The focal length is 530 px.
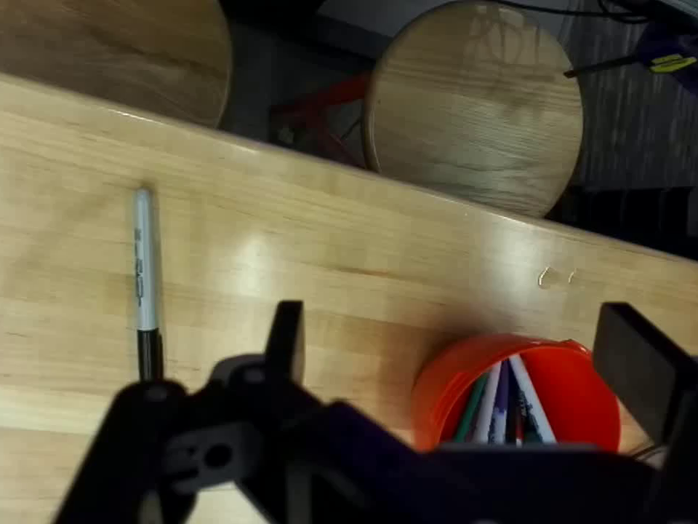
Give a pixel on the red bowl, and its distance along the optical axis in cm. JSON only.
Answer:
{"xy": [578, 397], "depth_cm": 38.3}

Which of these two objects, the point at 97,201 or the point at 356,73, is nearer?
the point at 97,201

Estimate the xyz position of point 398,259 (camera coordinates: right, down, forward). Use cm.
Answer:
(3.5, -0.2, 37.8)

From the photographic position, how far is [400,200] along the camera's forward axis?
37.2cm

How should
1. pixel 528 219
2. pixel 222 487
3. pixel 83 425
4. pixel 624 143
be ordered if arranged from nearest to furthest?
1. pixel 83 425
2. pixel 222 487
3. pixel 528 219
4. pixel 624 143

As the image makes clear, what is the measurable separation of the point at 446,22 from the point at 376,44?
0.614 metres

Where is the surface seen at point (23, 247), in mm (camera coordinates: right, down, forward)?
(-190, -8, 314)

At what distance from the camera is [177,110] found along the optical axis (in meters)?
0.635

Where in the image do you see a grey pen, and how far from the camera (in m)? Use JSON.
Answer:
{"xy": [145, 279], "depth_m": 0.325}

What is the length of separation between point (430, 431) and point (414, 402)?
0.052 meters

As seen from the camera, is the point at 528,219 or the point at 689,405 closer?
the point at 689,405

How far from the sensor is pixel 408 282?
382 millimetres

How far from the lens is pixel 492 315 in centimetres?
40.5

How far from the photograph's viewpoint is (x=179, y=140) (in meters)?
0.328

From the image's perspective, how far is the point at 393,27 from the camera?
1343 mm

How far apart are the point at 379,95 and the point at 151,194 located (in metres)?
0.491

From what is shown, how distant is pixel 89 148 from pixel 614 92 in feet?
5.179

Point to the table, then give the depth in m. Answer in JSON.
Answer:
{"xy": [345, 239], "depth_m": 0.365}

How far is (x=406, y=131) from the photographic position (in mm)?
767

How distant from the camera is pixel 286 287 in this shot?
0.359 meters
